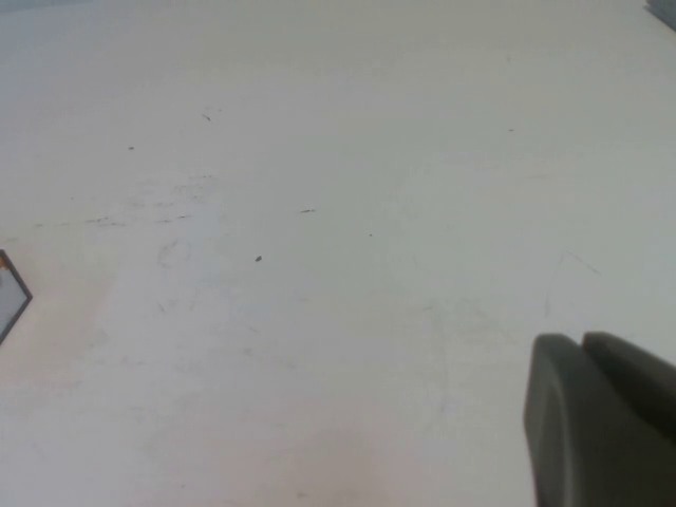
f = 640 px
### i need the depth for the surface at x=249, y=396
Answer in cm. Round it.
30 cm

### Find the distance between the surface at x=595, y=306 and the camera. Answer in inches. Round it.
12 in

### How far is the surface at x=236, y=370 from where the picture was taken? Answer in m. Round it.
0.31 m

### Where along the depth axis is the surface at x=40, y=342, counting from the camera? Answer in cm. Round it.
34 cm

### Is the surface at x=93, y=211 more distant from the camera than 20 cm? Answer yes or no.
yes

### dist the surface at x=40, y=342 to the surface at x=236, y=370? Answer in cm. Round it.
11 cm

